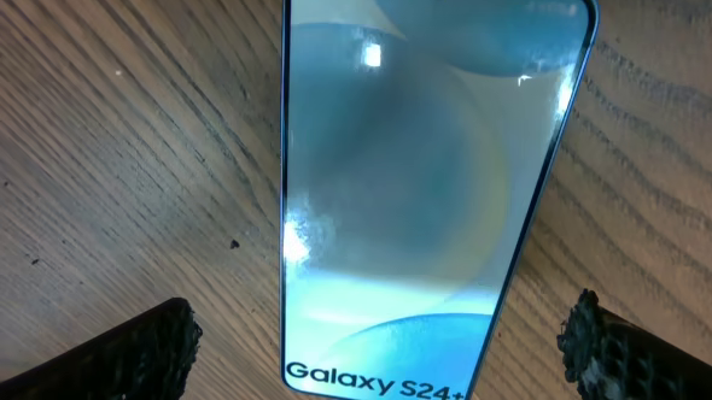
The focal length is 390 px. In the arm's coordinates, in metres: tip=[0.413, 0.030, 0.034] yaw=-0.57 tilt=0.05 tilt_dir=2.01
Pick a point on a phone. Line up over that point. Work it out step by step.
Phone: pixel (436, 56)
Going straight down, the gripper lands at: (388, 251)
Gap right in the picture ≈ 0.011 m
Gap up in the picture ≈ 0.059 m
Picture right, in the arm's axes = (cos(yaw), sin(yaw)) = (cos(-0.57), sin(-0.57)) = (0.842, -0.540)
Picture up, in the arm's axes = (-sin(yaw), cos(yaw)) = (0.540, 0.842)
Move = gap right × picture right + gap up × picture up = 0.011 × (0.842, -0.540) + 0.059 × (0.540, 0.842) = (0.041, 0.044) m
Target = tip + move = (0.413, 0.030) + (0.041, 0.044) = (0.454, 0.074) m
Length of the move = √(0.041² + 0.044²) = 0.060 m
Lined up to begin with (within 0.02 m)? 0.060 ≥ 0.02, so no
